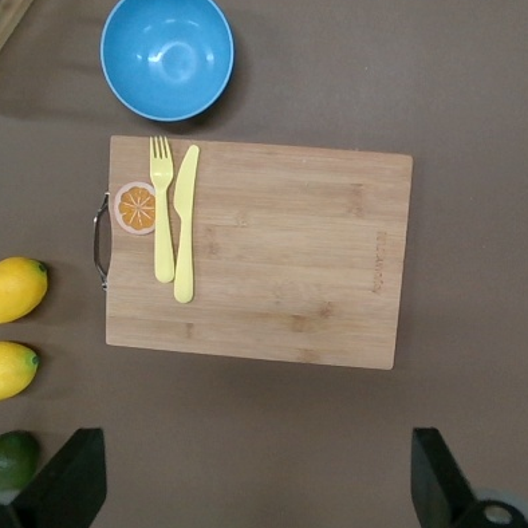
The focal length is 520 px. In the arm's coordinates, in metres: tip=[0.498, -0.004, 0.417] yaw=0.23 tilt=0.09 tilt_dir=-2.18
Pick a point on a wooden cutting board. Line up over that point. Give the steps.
Wooden cutting board: pixel (302, 227)
Going straight down, the gripper lands at: (309, 244)
Error right in the picture ≈ -0.007 m
Error up in the picture ≈ 0.018 m
Picture right, in the arm's axes = (cos(yaw), sin(yaw)) = (cos(0.23), sin(0.23)) = (0.974, 0.228)
Picture up, in the arm's axes = (-sin(yaw), cos(yaw)) = (-0.228, 0.974)
Move = error right × picture right + error up × picture up = -0.007 × (0.974, 0.228) + 0.018 × (-0.228, 0.974) = (-0.011, 0.016) m
Target = tip + move = (0.498, -0.004) + (-0.011, 0.016) = (0.487, 0.012) m
Length of the move = √((-0.011)² + 0.016²) = 0.019 m
Lined up before moving (within 0.02 m)? 0.019 < 0.02, so yes
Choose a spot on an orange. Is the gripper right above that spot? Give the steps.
Orange: pixel (134, 197)
Going straight down, the gripper lands at: (309, 244)
Error right in the picture ≈ -0.190 m
Error up in the picture ≈ 0.053 m
Picture right, in the arm's axes = (cos(yaw), sin(yaw)) = (cos(0.23), sin(0.23)) = (0.974, 0.228)
Picture up, in the arm's axes = (-sin(yaw), cos(yaw)) = (-0.228, 0.974)
Move = error right × picture right + error up × picture up = -0.190 × (0.974, 0.228) + 0.053 × (-0.228, 0.974) = (-0.197, 0.008) m
Target = tip + move = (0.498, -0.004) + (-0.197, 0.008) = (0.301, 0.004) m
Length of the move = √((-0.197)² + 0.008²) = 0.197 m
Lined up (within 0.02 m)? 0.197 ≥ 0.02, so no
